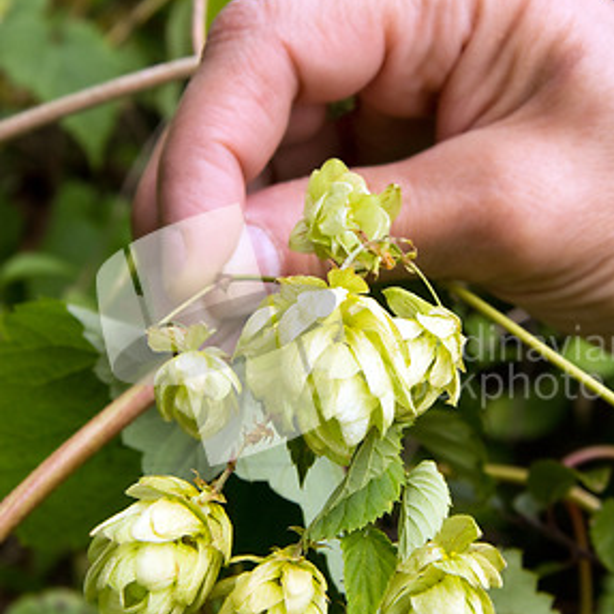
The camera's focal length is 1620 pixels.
width of the green hop cone at (326,362)?
3.4 centimeters
